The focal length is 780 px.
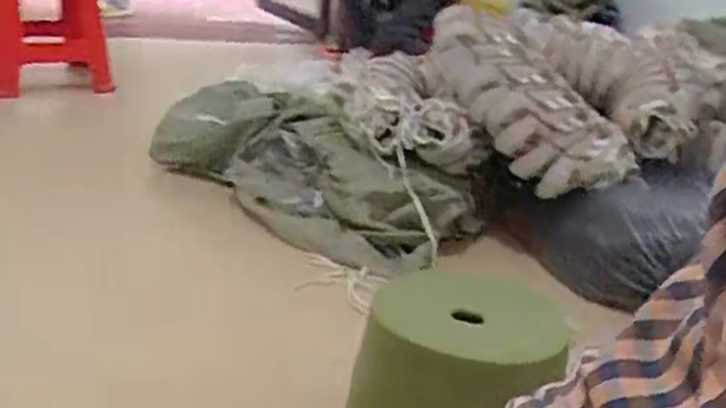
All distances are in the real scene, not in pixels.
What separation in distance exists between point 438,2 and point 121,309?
5.453ft

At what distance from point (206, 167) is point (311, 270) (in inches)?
16.95

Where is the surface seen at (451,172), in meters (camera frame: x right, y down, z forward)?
(0.193, -0.070, 1.720)

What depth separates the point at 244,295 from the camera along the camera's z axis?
1578mm

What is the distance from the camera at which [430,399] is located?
1.011m

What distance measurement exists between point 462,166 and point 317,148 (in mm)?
331

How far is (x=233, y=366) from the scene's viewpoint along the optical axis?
1439 millimetres

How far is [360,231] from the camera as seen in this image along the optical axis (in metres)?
1.651

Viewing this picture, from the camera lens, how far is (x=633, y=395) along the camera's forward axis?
32.1 cm

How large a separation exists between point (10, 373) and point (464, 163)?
100.2 centimetres

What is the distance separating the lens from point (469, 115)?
67.10 inches

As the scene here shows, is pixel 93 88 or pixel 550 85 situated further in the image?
pixel 93 88

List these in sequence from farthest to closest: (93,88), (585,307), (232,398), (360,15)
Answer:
(360,15)
(93,88)
(585,307)
(232,398)

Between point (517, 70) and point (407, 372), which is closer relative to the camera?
point (407, 372)

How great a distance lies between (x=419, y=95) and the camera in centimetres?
173.5

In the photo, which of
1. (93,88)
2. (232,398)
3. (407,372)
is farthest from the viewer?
(93,88)

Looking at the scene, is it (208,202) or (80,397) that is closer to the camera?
(80,397)

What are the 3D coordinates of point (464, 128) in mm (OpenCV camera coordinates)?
(221, -165, 1714)

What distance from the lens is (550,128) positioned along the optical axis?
160.0 centimetres

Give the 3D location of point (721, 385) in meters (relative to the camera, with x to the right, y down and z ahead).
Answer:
(0.112, 0.057, 0.256)

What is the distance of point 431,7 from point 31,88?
1.402 m

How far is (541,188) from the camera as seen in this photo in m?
1.618

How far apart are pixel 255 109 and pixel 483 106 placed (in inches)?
23.49
